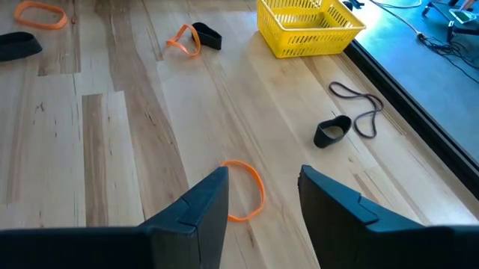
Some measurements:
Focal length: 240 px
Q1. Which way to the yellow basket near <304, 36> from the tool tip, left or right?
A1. right

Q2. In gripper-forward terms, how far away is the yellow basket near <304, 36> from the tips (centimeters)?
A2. 28.4

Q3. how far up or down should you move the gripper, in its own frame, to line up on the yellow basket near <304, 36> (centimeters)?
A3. up: 6.7

